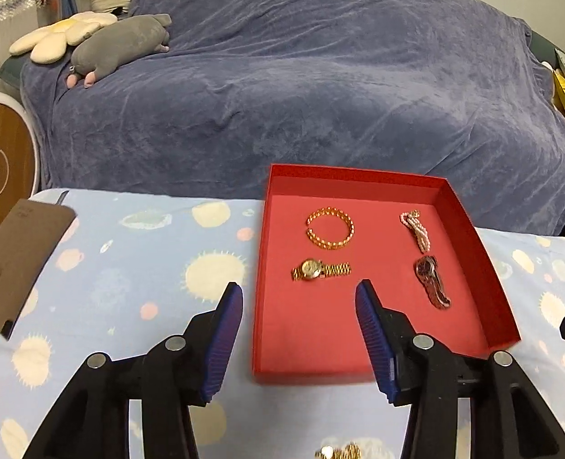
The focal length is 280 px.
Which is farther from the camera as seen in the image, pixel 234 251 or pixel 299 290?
pixel 234 251

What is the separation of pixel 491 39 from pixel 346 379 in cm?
148.4

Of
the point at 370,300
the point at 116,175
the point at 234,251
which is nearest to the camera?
the point at 370,300

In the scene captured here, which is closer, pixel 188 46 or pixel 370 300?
pixel 370 300

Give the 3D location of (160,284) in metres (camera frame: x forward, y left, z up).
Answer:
(0.266, 0.126, -0.056)

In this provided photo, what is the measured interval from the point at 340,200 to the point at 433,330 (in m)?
0.20

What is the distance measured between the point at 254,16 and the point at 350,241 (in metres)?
0.99

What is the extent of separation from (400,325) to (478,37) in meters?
1.42

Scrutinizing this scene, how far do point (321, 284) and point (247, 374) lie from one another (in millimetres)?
116

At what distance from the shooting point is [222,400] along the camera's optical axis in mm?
195

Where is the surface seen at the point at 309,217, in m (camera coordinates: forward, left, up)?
(0.333, -0.032, 0.014)

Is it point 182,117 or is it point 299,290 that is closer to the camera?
point 299,290

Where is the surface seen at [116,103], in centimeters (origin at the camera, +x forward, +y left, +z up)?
(66.9, 50.2, 36.7)

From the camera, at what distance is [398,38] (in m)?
0.81

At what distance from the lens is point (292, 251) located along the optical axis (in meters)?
0.30

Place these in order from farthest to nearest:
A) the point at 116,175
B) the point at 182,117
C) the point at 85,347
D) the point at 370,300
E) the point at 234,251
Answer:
the point at 116,175
the point at 182,117
the point at 234,251
the point at 85,347
the point at 370,300

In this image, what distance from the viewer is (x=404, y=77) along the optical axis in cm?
77.4

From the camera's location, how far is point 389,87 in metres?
0.69

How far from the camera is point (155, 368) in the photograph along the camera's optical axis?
0.07 metres

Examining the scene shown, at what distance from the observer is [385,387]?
2.81 inches

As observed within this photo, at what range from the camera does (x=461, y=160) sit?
0.68 metres

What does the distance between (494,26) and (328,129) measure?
116.1cm

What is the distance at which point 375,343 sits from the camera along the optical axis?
8.8 centimetres
